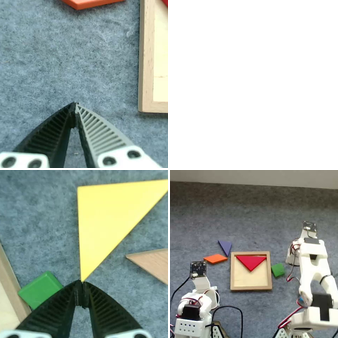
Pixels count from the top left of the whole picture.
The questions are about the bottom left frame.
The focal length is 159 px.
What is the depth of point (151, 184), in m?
0.107
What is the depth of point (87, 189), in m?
0.109
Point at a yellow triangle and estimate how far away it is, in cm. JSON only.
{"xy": [111, 216], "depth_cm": 11.1}
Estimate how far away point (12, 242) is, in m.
0.136
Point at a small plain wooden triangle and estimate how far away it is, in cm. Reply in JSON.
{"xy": [154, 263], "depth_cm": 12.8}
